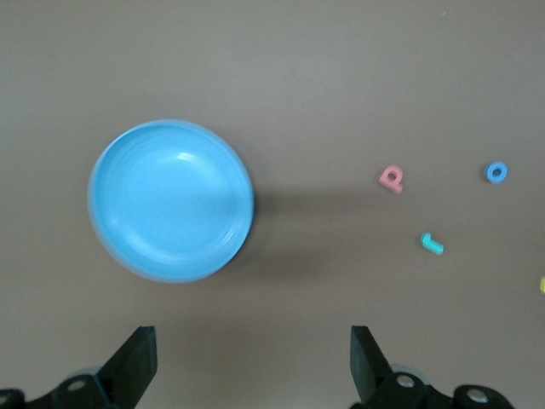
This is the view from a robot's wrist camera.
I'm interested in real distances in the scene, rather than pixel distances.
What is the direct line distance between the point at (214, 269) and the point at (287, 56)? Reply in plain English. The vector from the point at (214, 269) to the point at (287, 56) has a length of 27.3 centimetres.
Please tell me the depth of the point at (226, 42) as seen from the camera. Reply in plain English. The distance between the lens and the point at (226, 42) is 38.3 centimetres.
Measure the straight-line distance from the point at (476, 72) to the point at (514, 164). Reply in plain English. The estimated distance from the point at (514, 164) to the point at (476, 72) is 12.5 centimetres.
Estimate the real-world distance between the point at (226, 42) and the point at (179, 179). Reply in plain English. The actual distance between the point at (226, 42) and the point at (179, 179) is close to 17.2 centimetres.
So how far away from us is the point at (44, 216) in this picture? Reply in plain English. The point at (44, 216) has a depth from the camera of 43.0 centimetres.
